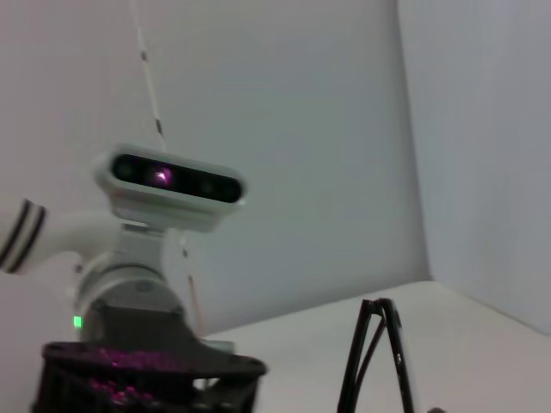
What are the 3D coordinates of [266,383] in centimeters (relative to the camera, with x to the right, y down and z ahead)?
(-1.7, 20.4, 60.7)

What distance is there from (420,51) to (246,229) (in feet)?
1.11

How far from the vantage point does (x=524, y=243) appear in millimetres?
596

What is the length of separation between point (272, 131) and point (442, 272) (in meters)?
0.33

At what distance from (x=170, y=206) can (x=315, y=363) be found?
397 millimetres

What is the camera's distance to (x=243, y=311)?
0.76 m

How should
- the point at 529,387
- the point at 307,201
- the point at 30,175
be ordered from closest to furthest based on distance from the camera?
1. the point at 529,387
2. the point at 30,175
3. the point at 307,201

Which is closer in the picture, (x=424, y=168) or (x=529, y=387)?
(x=529, y=387)

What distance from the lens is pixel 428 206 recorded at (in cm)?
78.3

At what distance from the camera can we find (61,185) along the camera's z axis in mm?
645

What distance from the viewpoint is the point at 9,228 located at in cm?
33.5

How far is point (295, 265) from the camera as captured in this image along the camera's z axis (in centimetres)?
77.7

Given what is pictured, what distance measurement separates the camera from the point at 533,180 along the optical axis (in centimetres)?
55.7

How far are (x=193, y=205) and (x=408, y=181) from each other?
1.835ft

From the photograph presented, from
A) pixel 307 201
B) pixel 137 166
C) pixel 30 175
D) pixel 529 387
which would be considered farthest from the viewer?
pixel 307 201

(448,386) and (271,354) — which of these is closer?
(448,386)

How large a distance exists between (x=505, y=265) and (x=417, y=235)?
0.21m

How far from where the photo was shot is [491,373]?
1.863 feet

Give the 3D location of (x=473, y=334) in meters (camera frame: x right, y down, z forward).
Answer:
(0.242, 0.159, 0.660)

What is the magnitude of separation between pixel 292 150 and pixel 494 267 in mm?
306

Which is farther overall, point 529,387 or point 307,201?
point 307,201

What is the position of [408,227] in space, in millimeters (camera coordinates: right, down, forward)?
(202, 31, 830)

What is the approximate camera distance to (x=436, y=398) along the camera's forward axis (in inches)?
21.15
